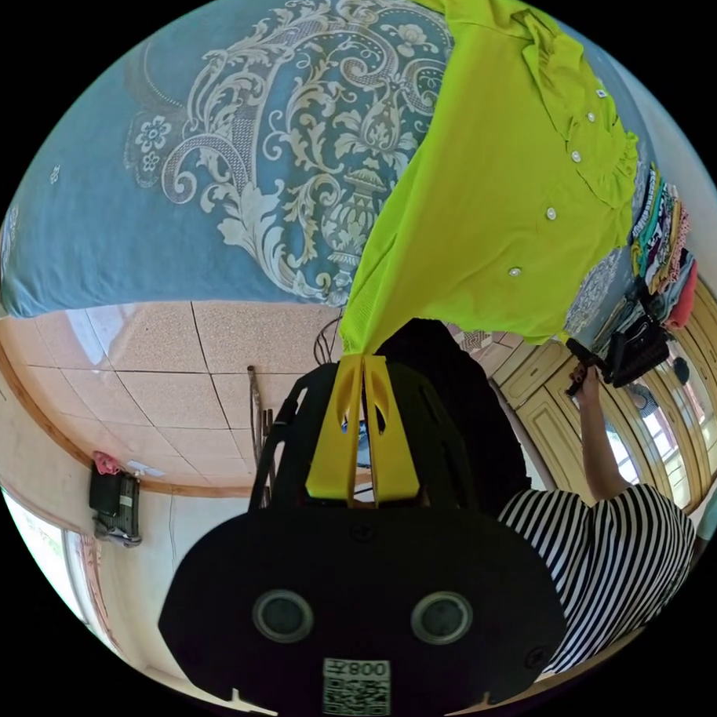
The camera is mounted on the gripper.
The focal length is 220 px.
Tell me the distance from the viewpoint to pixel <212, 508>.
The distance between the lens and pixel <212, 508> is 2525 millimetres.
At what distance from the camera does pixel <236, 509> appear?
The z-distance from the camera to pixel <236, 509> is 2631 millimetres.
i need the depth for pixel <206, 365>
The camera sees pixel <206, 365> at a depth of 1043 millimetres.
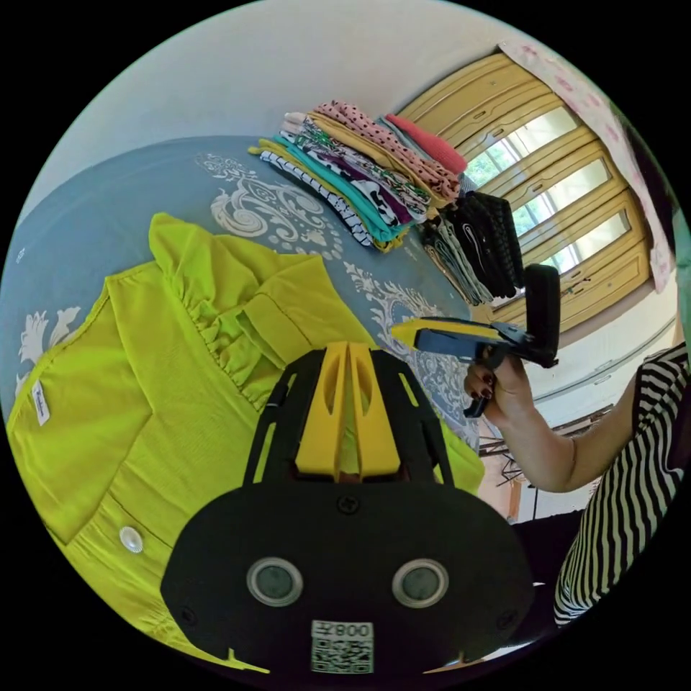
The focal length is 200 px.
Tell me the distance from the viewpoint to pixel <202, 340>.
The distance between the lens and pixel <202, 340> is 152 millimetres.
At what distance from the camera does pixel <231, 219> appear?
The z-distance from the camera to pixel <231, 219> is 229 millimetres.
i need the depth for pixel <279, 293>
The camera sees pixel <279, 293> at a depth of 204 millimetres.
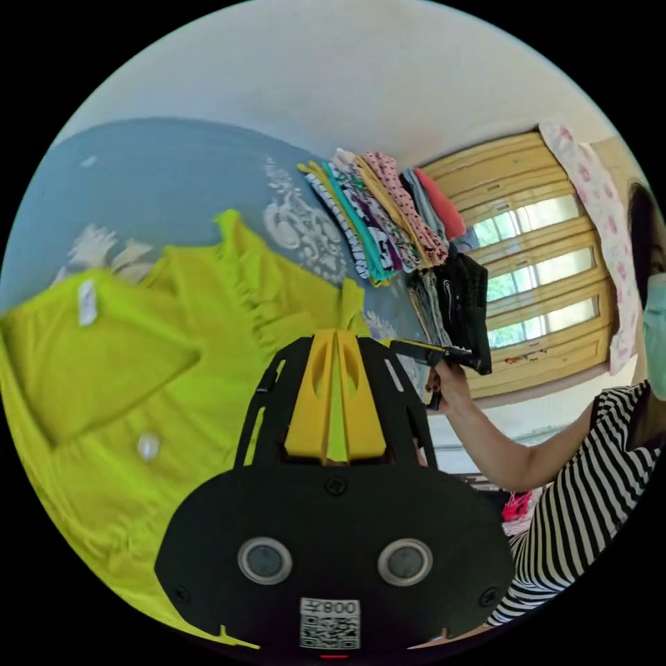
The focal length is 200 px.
Tell me the distance from the viewpoint to pixel <321, 221>.
The distance between the lens and pixel <321, 221> is 464 millimetres.
At what distance from the camera does pixel <484, 385> appear?
The z-distance from the camera to pixel <484, 385> is 1503 millimetres.
i need the depth for pixel <329, 305>
The camera sees pixel <329, 305> at a depth of 362 millimetres.
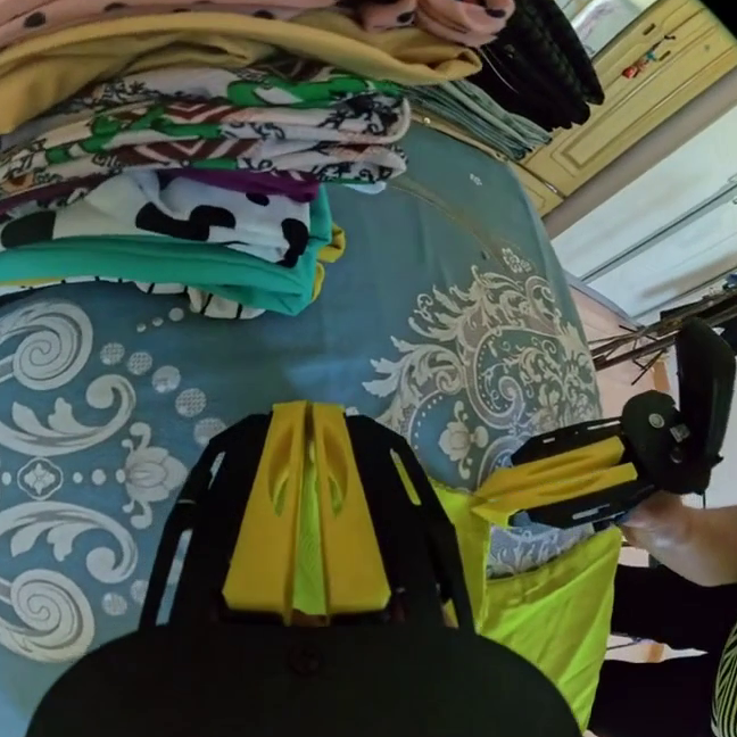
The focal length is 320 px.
Tell me the distance from the viewpoint to pixel <134, 192>.
The distance between the lens and pixel <134, 192> is 103 millimetres.
At what distance from the camera does pixel <425, 190> appear?
The z-distance from the camera to pixel <425, 190> is 404 millimetres.
i need the depth for pixel <397, 209>
The camera sees pixel <397, 209> at a depth of 358 millimetres.
